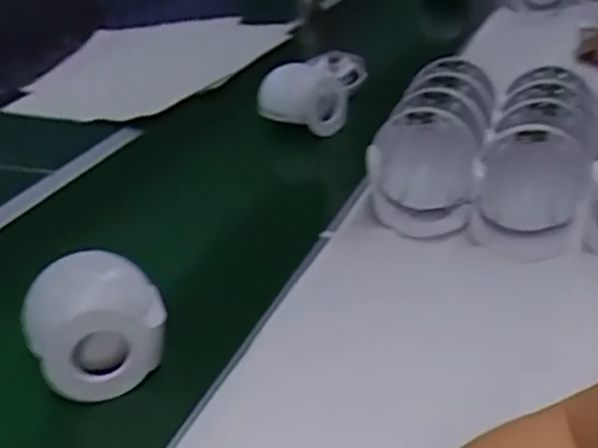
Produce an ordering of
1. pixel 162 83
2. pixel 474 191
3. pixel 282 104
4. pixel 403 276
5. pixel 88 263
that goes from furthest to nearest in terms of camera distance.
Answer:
pixel 162 83, pixel 282 104, pixel 403 276, pixel 474 191, pixel 88 263

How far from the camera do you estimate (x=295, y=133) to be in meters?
0.951

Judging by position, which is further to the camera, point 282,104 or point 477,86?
point 282,104

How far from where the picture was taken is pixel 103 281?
0.551 metres

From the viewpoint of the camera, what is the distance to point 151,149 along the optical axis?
106.1 cm

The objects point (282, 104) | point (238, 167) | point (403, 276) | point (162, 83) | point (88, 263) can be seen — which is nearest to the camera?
point (88, 263)

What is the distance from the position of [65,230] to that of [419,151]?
71.4 cm

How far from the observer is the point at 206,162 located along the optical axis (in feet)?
3.567

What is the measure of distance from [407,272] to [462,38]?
2.526ft

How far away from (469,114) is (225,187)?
55.8cm

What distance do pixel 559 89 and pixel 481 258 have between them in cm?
19.0

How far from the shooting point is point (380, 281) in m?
0.712

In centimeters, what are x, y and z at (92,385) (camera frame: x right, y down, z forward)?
(-16.8, 13.1, 53.1)

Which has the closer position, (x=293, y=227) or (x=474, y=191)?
(x=474, y=191)

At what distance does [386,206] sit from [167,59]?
0.767m

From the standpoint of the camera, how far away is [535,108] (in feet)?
2.119

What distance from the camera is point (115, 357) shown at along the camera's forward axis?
53.1cm

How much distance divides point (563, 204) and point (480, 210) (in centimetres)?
7.8

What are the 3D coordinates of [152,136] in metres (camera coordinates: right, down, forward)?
(-0.235, -0.140, 1.044)

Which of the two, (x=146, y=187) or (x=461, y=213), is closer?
(x=461, y=213)

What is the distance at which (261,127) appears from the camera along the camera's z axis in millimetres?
989

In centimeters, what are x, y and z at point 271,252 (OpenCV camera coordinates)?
(-5.2, 5.4, 124.1)

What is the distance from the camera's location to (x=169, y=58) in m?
1.300
